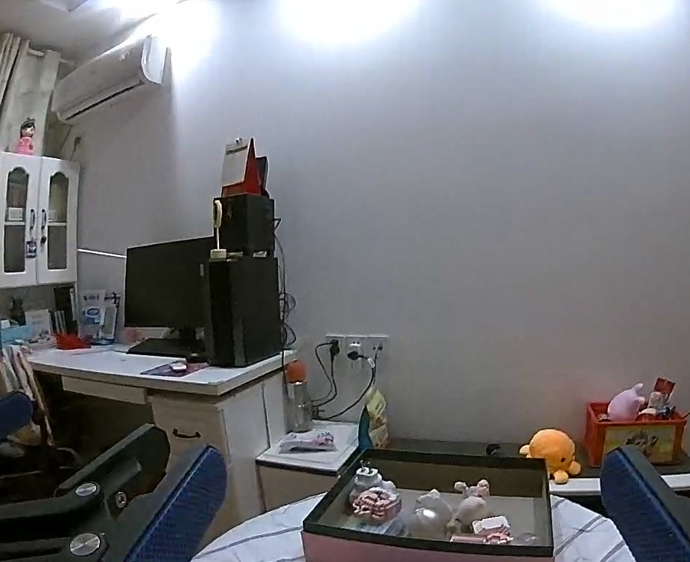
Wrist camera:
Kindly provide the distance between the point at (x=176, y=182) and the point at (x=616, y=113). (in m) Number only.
1.85
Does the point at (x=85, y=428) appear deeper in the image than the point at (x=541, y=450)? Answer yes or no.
Yes
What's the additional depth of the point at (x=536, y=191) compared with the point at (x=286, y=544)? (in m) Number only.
0.94
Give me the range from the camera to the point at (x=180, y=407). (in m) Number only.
1.28
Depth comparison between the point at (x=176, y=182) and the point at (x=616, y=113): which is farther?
point at (x=176, y=182)
